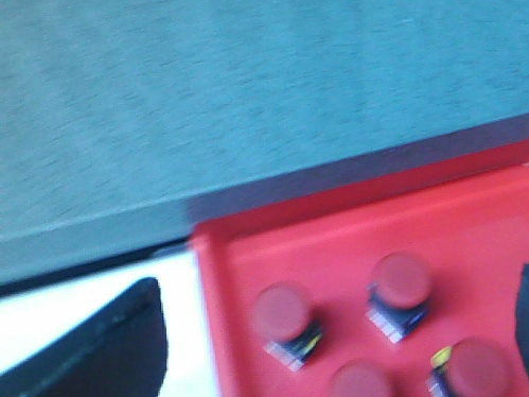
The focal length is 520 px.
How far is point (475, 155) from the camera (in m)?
0.43
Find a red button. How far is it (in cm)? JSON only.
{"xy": [281, 313], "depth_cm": 33.1}
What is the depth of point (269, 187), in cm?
38.1
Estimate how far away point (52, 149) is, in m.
0.39
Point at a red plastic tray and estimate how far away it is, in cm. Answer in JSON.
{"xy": [481, 214], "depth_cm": 44.9}
